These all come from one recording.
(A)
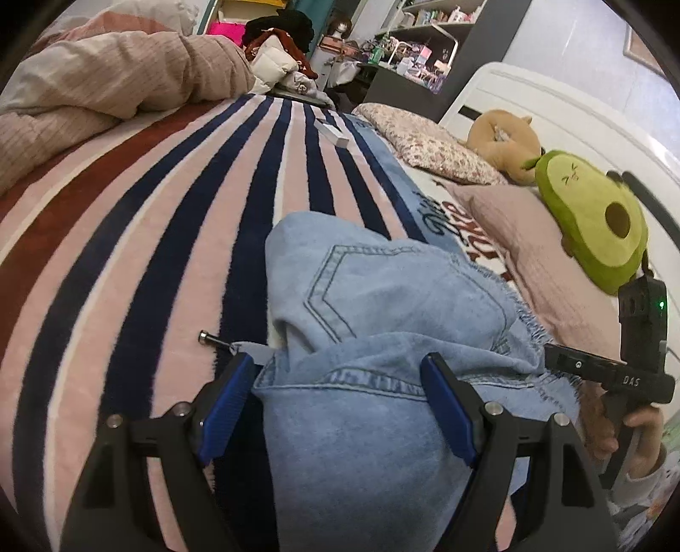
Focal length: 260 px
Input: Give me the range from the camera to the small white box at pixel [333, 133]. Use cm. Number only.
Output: 52.1
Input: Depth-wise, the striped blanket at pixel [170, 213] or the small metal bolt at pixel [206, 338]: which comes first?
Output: small metal bolt
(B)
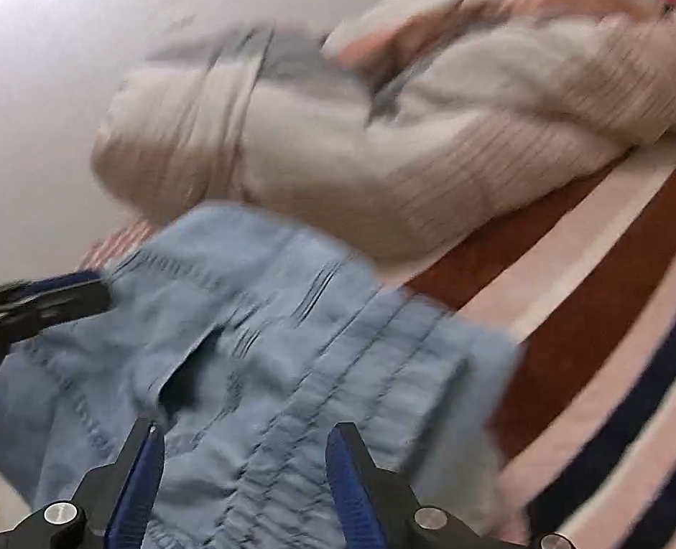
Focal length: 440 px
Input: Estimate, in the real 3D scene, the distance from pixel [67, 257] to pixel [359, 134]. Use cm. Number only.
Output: 190.5
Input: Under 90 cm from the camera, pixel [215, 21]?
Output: No.
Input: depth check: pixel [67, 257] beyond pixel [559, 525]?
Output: Yes.
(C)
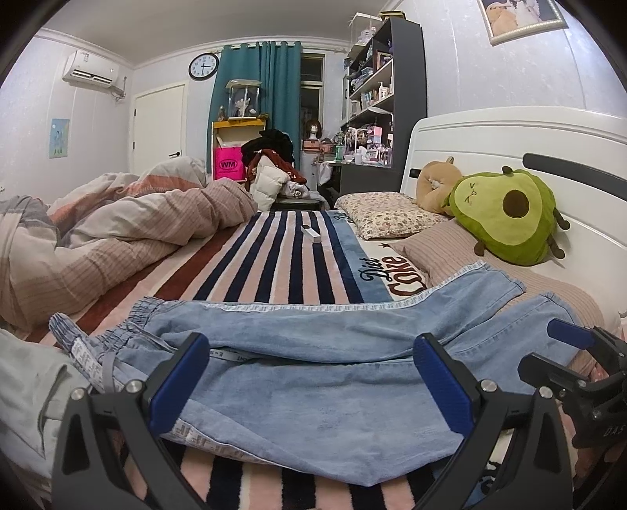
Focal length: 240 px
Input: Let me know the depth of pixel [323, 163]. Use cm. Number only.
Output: 178.6
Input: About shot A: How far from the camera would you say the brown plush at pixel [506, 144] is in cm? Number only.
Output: 62.3
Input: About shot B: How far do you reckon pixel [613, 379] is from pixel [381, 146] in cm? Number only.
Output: 33.9
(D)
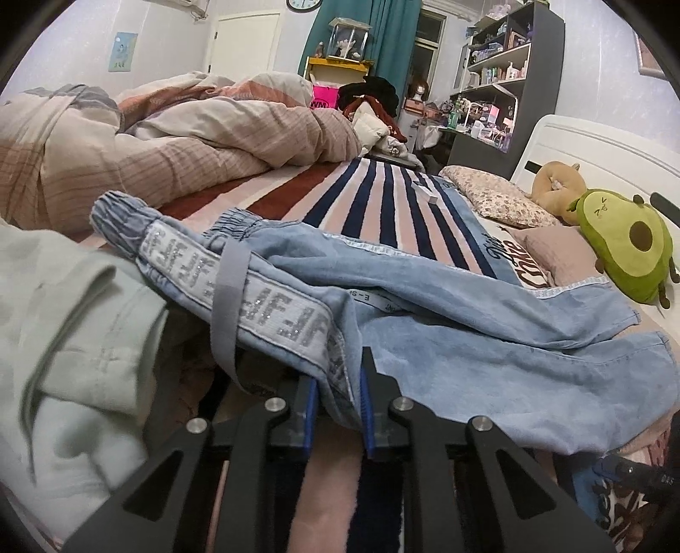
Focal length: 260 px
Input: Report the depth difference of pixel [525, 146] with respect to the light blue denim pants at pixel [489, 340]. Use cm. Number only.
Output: 76.0
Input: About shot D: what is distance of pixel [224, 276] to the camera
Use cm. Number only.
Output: 10.4
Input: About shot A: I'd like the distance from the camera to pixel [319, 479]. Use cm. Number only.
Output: 7.3
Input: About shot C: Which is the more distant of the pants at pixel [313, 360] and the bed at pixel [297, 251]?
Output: bed
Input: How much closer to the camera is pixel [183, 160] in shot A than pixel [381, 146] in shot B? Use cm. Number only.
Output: 21.5
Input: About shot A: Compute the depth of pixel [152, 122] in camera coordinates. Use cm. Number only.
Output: 33.2
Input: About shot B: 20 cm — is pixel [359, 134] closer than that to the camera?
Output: No.
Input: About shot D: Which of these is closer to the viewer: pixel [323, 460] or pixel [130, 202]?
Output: pixel [130, 202]
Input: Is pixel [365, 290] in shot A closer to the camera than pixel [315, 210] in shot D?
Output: Yes.
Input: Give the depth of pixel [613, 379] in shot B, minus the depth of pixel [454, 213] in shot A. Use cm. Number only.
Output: -16.4
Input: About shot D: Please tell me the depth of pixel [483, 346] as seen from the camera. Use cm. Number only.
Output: 24.7
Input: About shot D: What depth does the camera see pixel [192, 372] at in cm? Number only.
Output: 16.1
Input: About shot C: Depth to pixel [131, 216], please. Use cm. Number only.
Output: 53.3
